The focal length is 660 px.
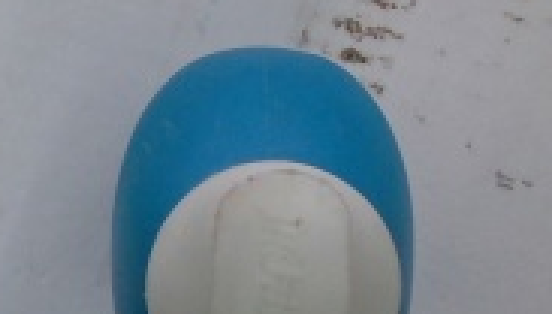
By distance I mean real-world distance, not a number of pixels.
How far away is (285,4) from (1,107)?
122mm

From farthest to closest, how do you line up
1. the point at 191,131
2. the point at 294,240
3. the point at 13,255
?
1. the point at 13,255
2. the point at 191,131
3. the point at 294,240

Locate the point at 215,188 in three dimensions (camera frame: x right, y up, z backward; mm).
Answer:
(-7, -4, -76)

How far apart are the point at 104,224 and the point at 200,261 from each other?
202 mm

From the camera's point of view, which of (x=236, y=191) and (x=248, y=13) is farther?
(x=248, y=13)

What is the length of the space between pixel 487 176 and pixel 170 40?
140 millimetres

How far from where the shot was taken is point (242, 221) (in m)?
0.07

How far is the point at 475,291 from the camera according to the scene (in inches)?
10.84

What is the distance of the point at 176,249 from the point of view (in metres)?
0.08

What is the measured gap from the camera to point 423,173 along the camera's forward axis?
274mm

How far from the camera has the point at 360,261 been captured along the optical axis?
7.6 cm

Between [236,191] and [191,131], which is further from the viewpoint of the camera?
[191,131]

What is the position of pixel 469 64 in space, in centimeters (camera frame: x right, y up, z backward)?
(7.6, 3.6, -27.4)

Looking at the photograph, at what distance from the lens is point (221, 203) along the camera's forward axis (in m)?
0.07

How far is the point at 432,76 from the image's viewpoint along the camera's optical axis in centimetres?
27.4

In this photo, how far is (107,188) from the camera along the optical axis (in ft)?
0.87

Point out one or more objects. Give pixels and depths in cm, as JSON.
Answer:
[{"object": "round white cap", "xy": [272, 285], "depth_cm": 7.3}]
